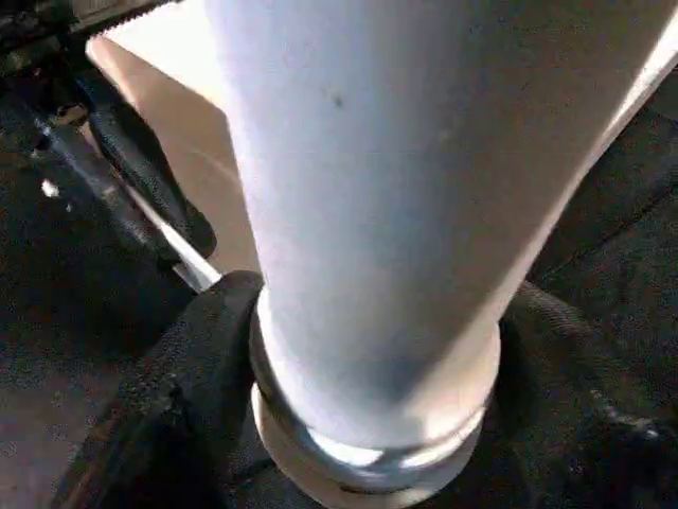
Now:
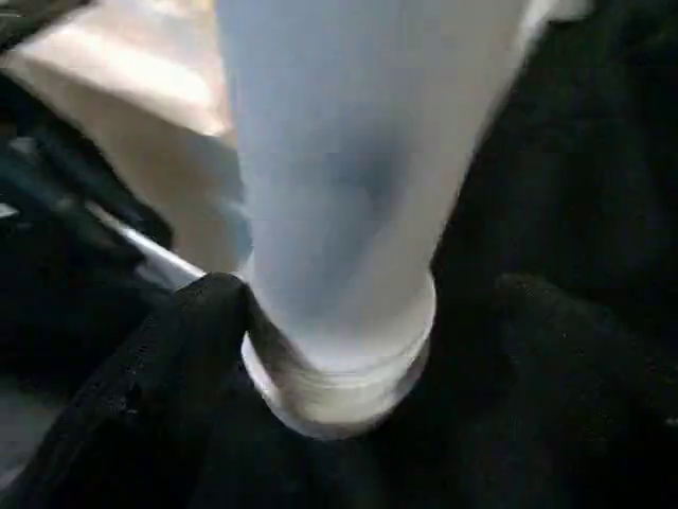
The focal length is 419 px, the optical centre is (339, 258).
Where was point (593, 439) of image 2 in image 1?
on the gripper
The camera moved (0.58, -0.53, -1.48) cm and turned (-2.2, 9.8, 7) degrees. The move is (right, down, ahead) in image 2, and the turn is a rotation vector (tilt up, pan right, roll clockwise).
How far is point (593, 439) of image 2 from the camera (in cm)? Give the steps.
Same point in image 1: it moves with the camera, so can't triangulate
Depth by eye ~ 6.5 cm
